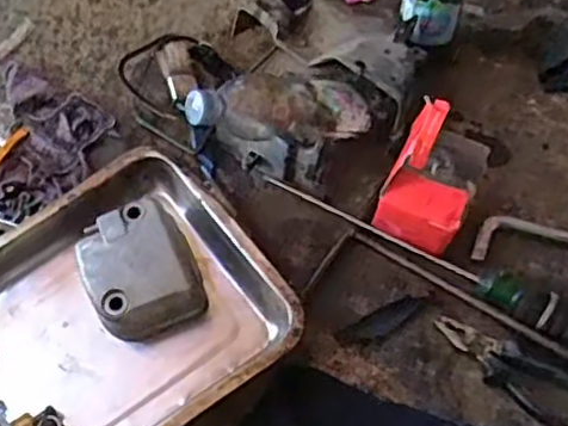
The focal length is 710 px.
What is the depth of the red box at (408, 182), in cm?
67.5
